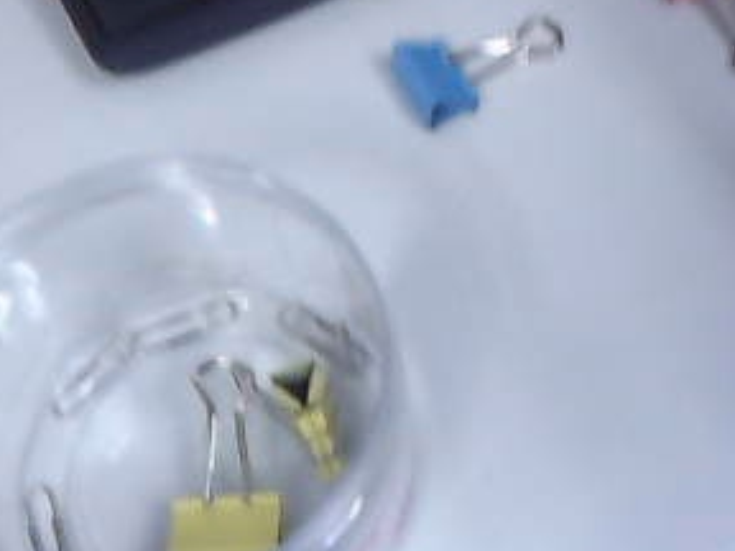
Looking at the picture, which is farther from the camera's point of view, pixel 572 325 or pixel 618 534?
pixel 572 325

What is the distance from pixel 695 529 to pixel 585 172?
0.100 metres

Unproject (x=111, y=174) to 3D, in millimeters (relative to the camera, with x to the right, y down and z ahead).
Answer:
(-55, -21, 247)

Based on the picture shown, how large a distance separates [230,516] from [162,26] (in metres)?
0.144

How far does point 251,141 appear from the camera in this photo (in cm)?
32.9

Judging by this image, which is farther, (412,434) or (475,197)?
(475,197)

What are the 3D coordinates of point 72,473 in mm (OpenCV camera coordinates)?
(-73, 49, 287)

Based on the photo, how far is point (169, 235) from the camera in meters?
0.274

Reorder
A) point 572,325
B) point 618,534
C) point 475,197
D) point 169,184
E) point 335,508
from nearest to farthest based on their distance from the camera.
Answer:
1. point 335,508
2. point 169,184
3. point 618,534
4. point 572,325
5. point 475,197

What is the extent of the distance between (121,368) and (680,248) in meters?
0.148

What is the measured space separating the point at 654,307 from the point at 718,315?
0.051ft

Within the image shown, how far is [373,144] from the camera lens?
0.324 metres

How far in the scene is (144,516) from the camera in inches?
11.00

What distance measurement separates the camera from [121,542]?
10.90 inches

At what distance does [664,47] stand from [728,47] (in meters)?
0.017

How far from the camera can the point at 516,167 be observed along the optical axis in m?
0.316

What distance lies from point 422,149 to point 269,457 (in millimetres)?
97

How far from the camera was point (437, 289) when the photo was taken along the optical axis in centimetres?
30.1

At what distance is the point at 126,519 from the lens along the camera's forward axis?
11.01 inches

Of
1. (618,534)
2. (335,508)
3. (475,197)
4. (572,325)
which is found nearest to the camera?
(335,508)

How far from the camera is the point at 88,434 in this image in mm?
291

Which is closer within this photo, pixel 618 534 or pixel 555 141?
pixel 618 534

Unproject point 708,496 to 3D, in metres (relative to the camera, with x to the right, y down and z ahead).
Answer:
(0.079, 0.051, 0.269)
